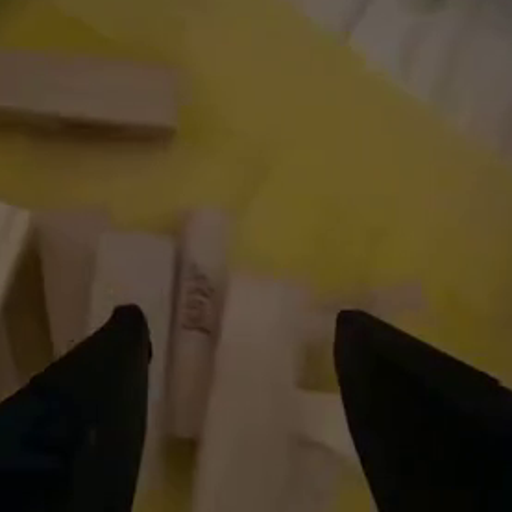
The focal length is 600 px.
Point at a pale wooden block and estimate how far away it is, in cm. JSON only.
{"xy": [84, 91], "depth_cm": 21.4}
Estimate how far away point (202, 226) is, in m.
0.20
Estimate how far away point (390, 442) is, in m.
0.09
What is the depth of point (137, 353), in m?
0.09
